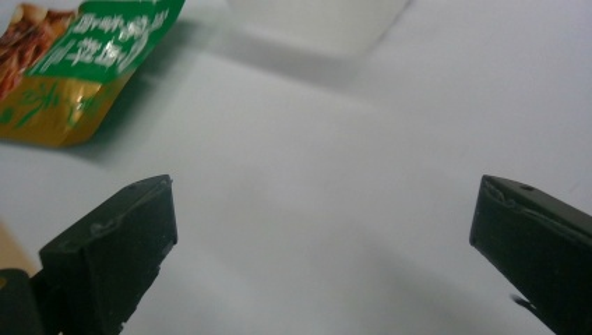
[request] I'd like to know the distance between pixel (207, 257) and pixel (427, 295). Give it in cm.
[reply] 10.4 centimetres.
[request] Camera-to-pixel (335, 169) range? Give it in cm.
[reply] 16.7 centimetres.
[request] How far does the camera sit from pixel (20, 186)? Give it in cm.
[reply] 20.3 centimetres.
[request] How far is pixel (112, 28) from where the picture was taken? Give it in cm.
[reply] 26.4 centimetres.
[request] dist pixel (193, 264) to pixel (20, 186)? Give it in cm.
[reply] 14.7 centimetres.
